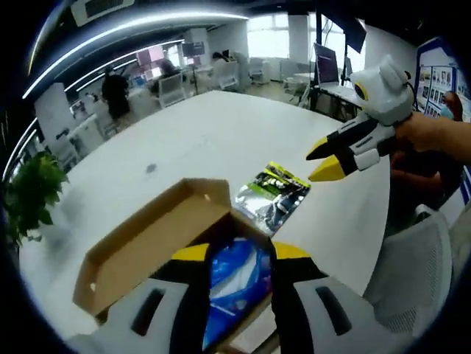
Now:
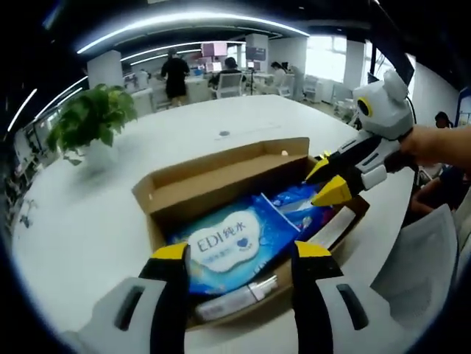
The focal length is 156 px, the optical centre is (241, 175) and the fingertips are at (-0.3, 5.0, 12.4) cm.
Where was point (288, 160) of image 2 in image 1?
[209, 222]
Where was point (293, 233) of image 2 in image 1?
[227, 319]
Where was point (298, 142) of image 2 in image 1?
[218, 186]
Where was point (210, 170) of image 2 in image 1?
[136, 235]
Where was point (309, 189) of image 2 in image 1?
[244, 251]
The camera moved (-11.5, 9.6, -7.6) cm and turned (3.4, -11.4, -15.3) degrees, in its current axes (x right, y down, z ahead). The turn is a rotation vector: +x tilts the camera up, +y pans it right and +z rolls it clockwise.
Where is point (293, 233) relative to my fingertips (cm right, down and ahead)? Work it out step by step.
Same point in image 1: (227, 319)
Lens distortion: too large to triangulate
Depth by eye ≈ 20.6 cm
Right of the camera ≈ 7.5 cm
Down from the camera ≈ 8.3 cm
Offset = (right, down, depth) - fingertips = (7.5, 8.3, 20.6) - (-0.3, 5.0, 12.4) = (7.8, 3.3, 8.2) cm
Between the fingers? no
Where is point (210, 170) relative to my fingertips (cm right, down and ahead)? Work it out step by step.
Same point in image 1: (136, 235)
Lens distortion: too large to triangulate
Depth by eye ≈ 36.2 cm
Right of the camera = (x - centre x) · depth / focal length = (210 - 241) · 36.2 / 156 = -7.2 cm
Down from the camera = (y - centre y) · depth / focal length = (170 - 175) · 36.2 / 156 = -1.2 cm
Offset = (right, down, depth) - fingertips = (-7.2, -1.2, 36.2) - (-0.3, 5.0, 12.4) = (-6.9, -6.2, 23.8) cm
Between the fingers? no
